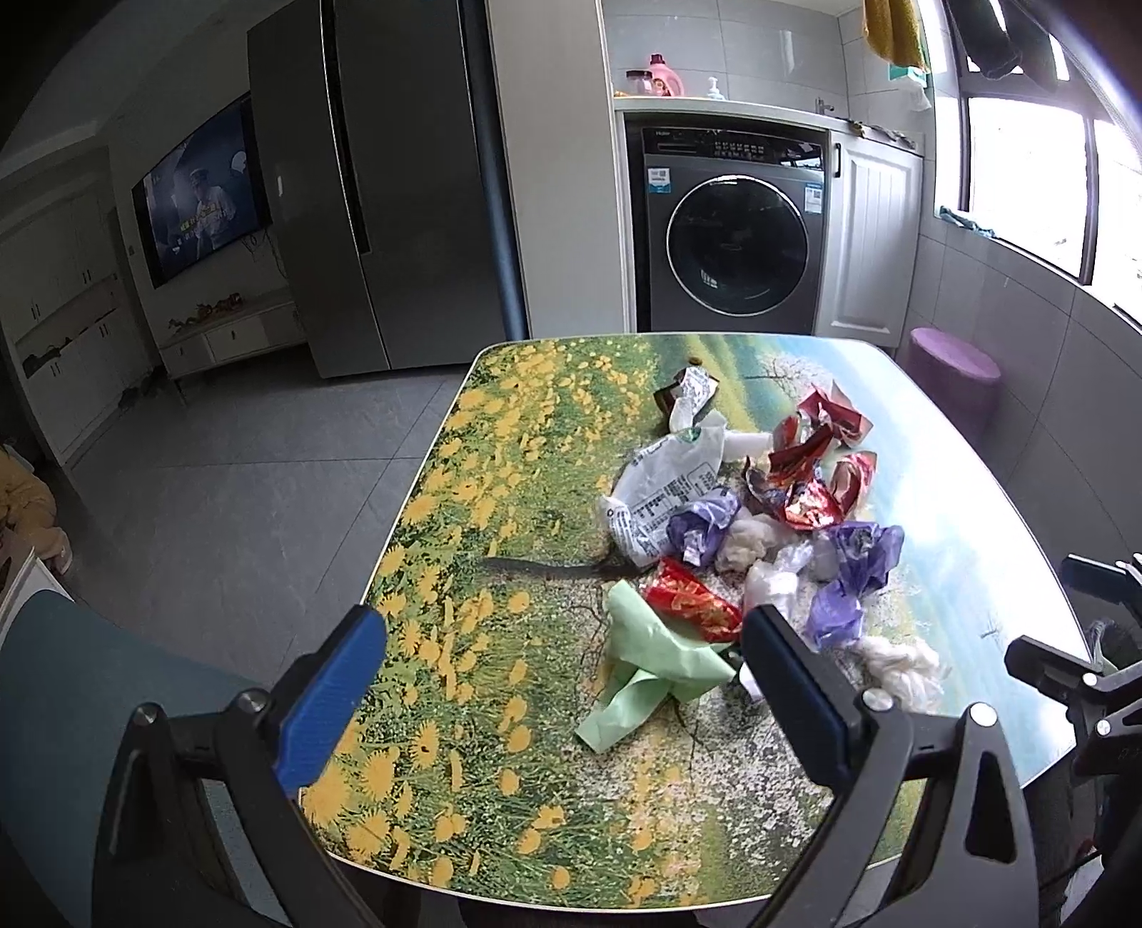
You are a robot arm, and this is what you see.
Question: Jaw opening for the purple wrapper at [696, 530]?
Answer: 0.034m.

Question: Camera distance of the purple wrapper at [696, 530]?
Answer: 0.262m.

